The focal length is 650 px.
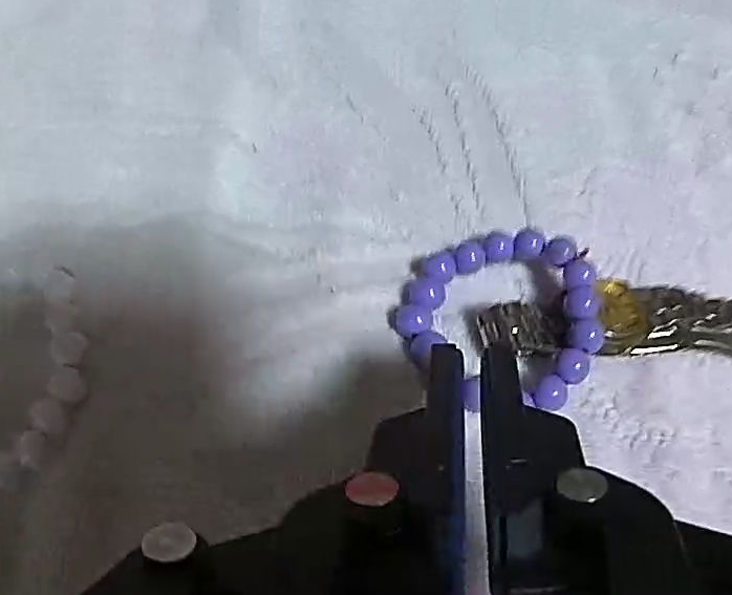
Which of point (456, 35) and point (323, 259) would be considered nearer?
point (323, 259)

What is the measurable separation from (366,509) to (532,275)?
12.0 centimetres

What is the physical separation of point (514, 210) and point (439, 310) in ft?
0.157

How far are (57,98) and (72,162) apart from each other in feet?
0.133

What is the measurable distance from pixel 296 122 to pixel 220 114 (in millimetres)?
28

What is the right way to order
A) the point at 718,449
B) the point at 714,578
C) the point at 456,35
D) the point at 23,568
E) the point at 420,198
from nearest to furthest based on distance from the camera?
the point at 714,578 < the point at 23,568 < the point at 718,449 < the point at 420,198 < the point at 456,35

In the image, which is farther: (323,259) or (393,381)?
(323,259)

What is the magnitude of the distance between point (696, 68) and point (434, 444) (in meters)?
0.256

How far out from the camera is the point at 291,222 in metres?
0.190

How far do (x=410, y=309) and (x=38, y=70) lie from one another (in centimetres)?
18.6

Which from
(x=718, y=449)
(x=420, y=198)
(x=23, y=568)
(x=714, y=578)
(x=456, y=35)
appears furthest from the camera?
(x=456, y=35)

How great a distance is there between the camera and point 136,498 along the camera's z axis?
5.49 inches

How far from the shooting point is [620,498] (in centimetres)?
7.9

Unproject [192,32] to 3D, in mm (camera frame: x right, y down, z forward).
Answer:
(-76, -108, 249)

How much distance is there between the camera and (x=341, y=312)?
0.173 m

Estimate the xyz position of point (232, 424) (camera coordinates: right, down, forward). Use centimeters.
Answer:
(-3.2, 3.1, 15.2)

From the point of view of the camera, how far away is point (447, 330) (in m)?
0.172

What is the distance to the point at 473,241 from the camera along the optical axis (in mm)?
188

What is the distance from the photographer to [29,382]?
151 millimetres

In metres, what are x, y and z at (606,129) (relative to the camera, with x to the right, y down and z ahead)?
(0.092, -0.063, 0.229)

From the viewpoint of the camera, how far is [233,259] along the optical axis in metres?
0.181

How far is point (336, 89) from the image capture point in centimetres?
23.0

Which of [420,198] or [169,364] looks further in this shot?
[420,198]
